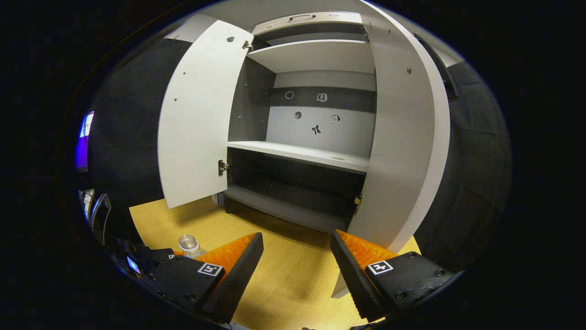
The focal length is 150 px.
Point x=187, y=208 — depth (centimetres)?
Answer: Roughly 56.8 cm.
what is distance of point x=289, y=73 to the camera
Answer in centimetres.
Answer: Roughly 59.9 cm.
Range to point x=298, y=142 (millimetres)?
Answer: Roughly 645 mm.
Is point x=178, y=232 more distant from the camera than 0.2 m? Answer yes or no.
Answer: Yes.
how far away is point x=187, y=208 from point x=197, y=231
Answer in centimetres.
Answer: Roughly 19.4 cm.
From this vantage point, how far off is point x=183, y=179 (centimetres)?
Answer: Roughly 34.8 cm.
